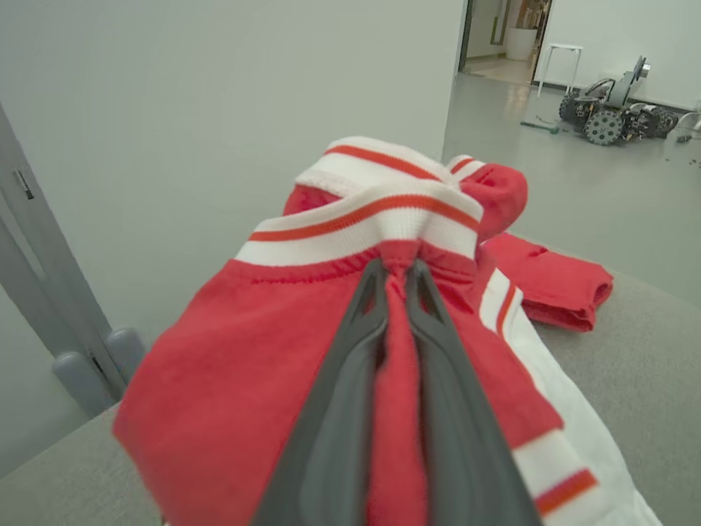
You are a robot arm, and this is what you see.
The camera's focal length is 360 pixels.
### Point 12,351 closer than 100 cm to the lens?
yes

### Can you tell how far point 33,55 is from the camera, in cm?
approximately 37.5 cm

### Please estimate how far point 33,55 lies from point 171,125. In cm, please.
approximately 15.4 cm

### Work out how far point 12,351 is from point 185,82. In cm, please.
approximately 41.8 cm

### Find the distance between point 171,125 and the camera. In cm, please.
approximately 50.2 cm

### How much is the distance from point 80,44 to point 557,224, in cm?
approximately 155.1 cm

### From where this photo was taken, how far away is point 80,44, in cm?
approximately 39.8 cm

